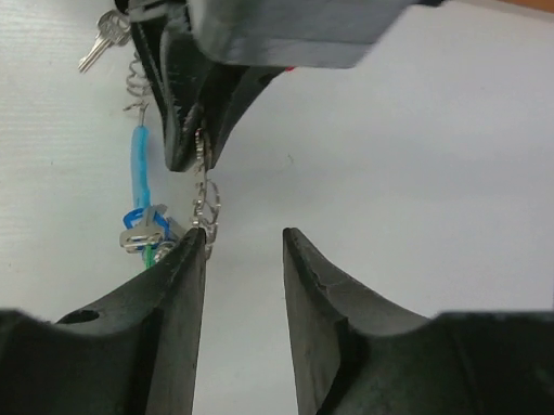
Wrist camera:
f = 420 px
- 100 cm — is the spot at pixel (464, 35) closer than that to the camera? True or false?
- true
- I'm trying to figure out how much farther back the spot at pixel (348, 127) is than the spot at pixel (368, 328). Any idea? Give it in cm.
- Roughly 34.2 cm farther from the camera.
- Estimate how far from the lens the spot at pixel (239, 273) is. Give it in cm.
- It's about 38.3 cm away.
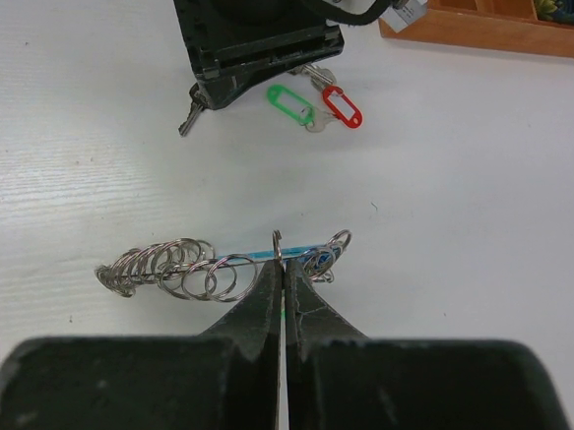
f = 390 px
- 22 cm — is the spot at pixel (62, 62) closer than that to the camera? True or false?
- false
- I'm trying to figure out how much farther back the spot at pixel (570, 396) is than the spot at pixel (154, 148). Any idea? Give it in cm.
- Roughly 9.1 cm farther from the camera.
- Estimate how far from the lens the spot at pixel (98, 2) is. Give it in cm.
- It's about 31.6 cm away.
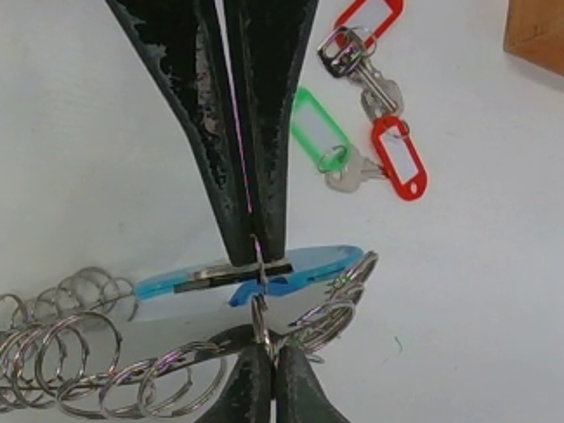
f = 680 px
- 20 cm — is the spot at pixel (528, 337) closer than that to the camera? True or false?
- false
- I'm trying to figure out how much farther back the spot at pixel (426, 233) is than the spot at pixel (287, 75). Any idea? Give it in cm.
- Roughly 25.6 cm farther from the camera.
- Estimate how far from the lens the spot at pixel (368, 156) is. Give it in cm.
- It's about 36.1 cm away.
